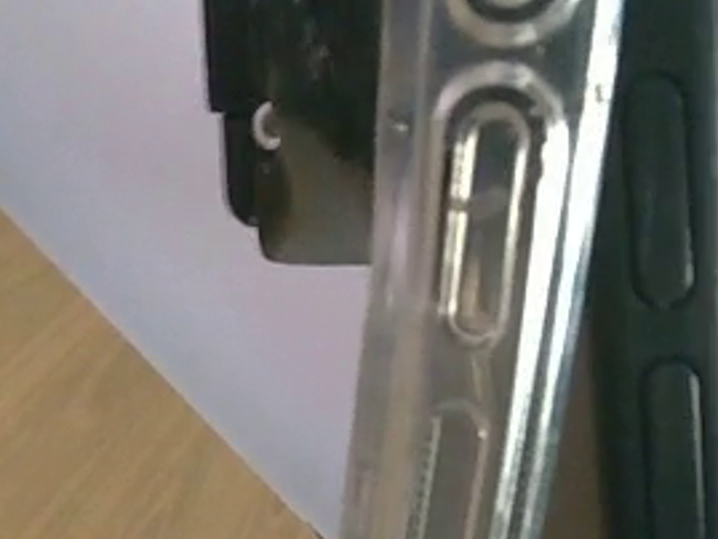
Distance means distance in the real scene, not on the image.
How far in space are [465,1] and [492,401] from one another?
21mm

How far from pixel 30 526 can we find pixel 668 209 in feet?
1.61

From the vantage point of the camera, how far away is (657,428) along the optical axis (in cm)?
7.2

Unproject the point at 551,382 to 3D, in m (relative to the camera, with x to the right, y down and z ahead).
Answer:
(0.011, 0.007, 0.060)

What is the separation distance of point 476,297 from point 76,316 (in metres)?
0.62

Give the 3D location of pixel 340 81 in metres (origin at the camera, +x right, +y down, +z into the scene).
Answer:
(-0.002, -0.026, 0.151)

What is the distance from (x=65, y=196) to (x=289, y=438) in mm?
227

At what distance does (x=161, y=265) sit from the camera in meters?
0.72

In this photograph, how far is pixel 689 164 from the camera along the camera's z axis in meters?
0.07

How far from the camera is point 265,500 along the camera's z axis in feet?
2.27

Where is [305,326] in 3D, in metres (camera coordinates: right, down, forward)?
(-0.036, 0.041, 0.722)

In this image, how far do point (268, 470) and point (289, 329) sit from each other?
0.11 m

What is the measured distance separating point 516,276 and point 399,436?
0.01m

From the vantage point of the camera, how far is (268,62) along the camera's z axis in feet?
0.55

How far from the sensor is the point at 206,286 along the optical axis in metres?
0.72

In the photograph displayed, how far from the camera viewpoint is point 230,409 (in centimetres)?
74.7

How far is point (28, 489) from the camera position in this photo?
1.716ft

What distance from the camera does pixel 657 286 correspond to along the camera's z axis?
73 mm
